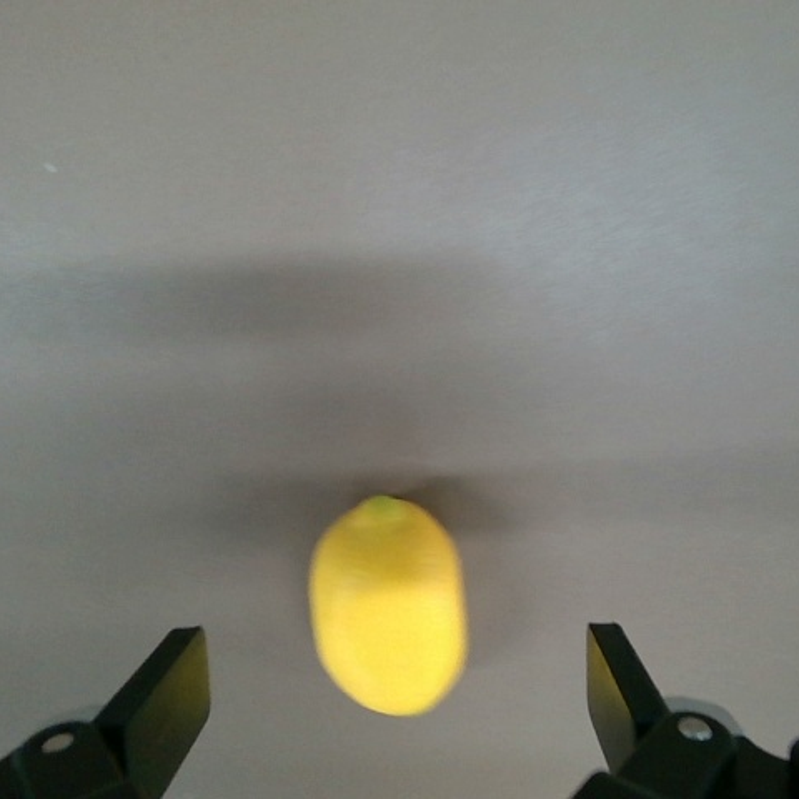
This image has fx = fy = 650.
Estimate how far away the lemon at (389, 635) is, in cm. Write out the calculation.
True size ≈ 8.4 cm
Endpoints: (378, 496), (396, 715)
Size in pixels = √((396 - 378)² + (715 - 496)²) = 220 px
Distance = focal length × true size / size in pixels = 650 × 8.4 / 220 = 24.8 cm
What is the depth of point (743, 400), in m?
0.270
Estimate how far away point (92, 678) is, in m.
0.303
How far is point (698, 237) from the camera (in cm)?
25.7
